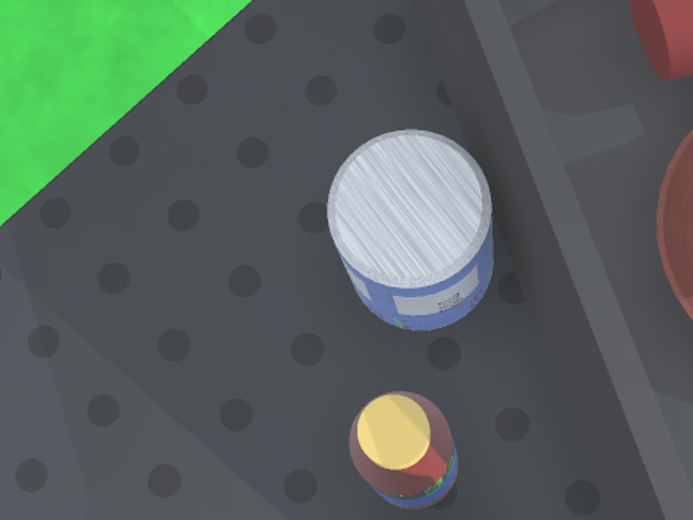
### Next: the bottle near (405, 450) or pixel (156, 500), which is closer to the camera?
The bottle near (405, 450)

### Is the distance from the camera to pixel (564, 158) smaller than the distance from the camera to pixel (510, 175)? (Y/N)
N

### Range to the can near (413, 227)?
About 67.9 centimeters

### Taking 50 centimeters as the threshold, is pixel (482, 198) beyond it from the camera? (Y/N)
Y

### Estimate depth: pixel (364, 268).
About 67.9 centimeters

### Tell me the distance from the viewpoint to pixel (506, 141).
About 61.1 centimeters

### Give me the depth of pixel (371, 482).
About 66.7 centimeters

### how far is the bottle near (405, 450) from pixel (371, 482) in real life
About 4.5 centimeters

